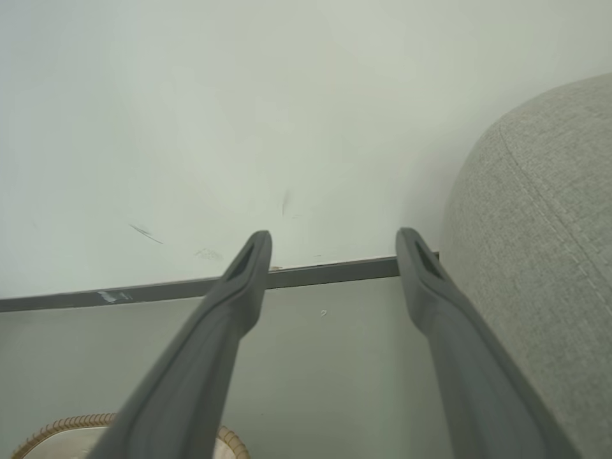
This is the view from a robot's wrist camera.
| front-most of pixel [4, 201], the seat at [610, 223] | The seat at [610, 223] |
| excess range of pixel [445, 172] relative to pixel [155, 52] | 6 centimetres |
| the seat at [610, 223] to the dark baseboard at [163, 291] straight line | 68 centimetres |
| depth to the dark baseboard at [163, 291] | 64 centimetres |
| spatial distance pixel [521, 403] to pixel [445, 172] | 37 centimetres |
